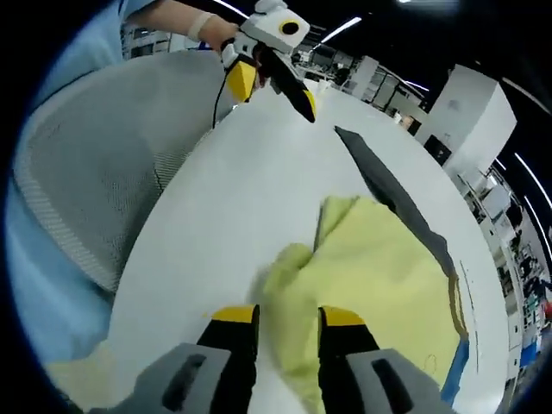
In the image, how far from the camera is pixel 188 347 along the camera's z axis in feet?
0.179

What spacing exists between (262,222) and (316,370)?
0.460 feet

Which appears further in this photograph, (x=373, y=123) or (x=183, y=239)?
(x=373, y=123)

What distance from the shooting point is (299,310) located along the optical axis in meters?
0.131

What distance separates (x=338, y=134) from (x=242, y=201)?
0.330 meters

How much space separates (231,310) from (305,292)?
0.219 ft

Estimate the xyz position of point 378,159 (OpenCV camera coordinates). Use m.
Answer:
(0.222, -0.151, 0.379)

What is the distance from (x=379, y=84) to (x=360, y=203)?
6.203 m

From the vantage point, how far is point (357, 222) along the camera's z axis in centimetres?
21.2

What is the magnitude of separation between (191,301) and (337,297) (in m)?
0.119

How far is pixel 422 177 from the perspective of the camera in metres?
0.460

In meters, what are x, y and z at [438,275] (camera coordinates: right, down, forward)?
(0.236, 0.083, 0.198)

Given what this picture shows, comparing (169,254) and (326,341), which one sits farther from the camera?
(169,254)

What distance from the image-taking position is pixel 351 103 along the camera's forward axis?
83.3cm

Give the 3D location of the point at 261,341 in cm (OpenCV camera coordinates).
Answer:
(-1.7, 8.7, 11.1)

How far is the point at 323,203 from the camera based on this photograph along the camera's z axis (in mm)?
218

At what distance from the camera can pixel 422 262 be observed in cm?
19.0

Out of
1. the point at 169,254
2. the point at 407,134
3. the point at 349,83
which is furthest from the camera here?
the point at 349,83

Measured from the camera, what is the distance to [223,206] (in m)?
0.173

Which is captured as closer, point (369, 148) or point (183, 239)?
point (183, 239)

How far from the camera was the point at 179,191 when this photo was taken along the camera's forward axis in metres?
0.167

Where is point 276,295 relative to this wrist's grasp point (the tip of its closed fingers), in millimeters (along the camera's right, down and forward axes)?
(-19, 2, 7)

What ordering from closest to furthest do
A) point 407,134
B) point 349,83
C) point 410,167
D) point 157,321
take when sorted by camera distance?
1. point 157,321
2. point 410,167
3. point 407,134
4. point 349,83

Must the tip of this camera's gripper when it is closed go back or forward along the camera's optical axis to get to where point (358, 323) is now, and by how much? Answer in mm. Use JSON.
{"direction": "back", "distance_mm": 48}

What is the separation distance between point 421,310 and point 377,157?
35.7cm

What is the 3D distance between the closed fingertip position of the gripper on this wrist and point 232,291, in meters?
0.052

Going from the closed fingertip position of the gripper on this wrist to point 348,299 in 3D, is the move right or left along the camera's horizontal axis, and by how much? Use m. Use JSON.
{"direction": "right", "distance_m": 0.045}
